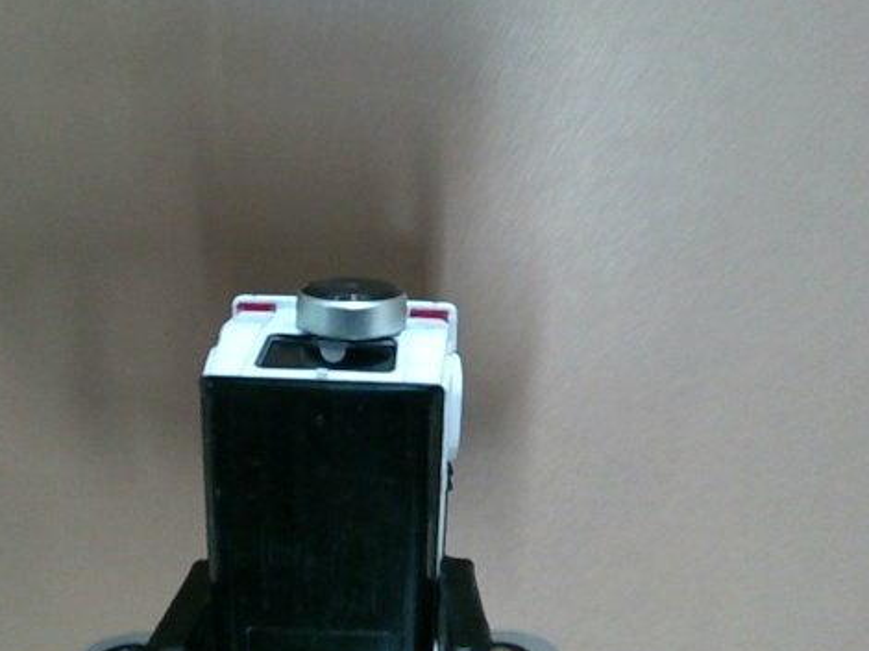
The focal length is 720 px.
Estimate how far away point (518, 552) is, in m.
0.196
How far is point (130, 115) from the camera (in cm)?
16.8
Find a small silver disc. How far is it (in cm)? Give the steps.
Location: (350, 309)
Edge pixels: (296, 309), (405, 309)
Apparent span = 405 − 296 = 109 px
Physical span ≈ 2.0 cm
Distance = focal length × physical span / apparent span = 720 × 2.0 / 109 = 13.2 cm
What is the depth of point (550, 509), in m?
0.192
